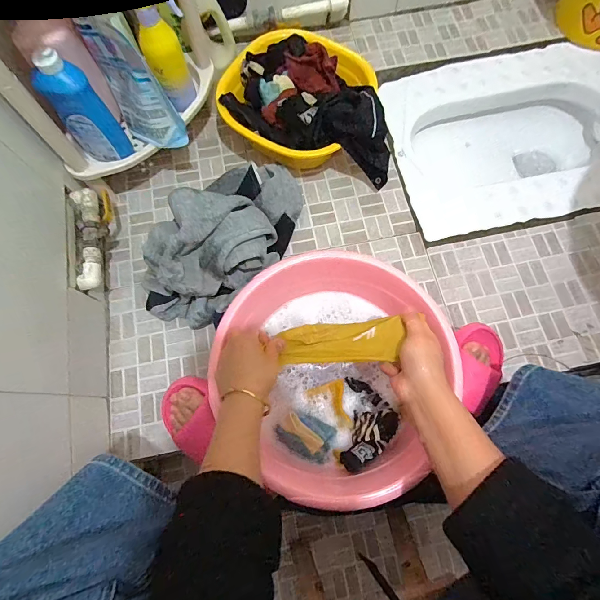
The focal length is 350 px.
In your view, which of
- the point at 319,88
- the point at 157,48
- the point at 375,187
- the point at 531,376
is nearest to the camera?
the point at 531,376

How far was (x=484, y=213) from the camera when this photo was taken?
68.3 centimetres

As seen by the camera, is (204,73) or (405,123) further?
(405,123)

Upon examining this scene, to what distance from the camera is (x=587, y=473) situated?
1.022 feet

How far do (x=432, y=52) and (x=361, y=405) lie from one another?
76.4cm

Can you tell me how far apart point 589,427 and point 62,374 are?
0.644m

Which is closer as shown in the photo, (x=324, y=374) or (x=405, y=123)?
(x=324, y=374)

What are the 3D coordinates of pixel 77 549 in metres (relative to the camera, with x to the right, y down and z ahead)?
(-0.194, 0.218, 0.306)

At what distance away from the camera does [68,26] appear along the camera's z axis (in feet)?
1.582

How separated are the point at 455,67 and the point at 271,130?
1.488 feet

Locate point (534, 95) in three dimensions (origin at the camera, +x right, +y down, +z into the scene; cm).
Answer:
(52.5, -45.7, 78.6)

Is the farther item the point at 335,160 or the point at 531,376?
the point at 335,160

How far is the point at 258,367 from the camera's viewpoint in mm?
436

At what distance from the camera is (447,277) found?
0.650 metres

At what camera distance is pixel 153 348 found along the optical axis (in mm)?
618

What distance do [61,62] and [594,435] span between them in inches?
28.89

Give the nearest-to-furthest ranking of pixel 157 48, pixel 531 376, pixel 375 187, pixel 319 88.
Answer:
pixel 531 376 → pixel 157 48 → pixel 319 88 → pixel 375 187

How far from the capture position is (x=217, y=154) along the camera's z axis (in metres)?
0.713

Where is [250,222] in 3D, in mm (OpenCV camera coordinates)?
(-74, -117, 527)

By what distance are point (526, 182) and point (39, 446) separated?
3.010ft

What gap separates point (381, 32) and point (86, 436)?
968mm

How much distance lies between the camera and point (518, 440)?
1.355 ft

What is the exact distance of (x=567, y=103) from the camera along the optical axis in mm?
788
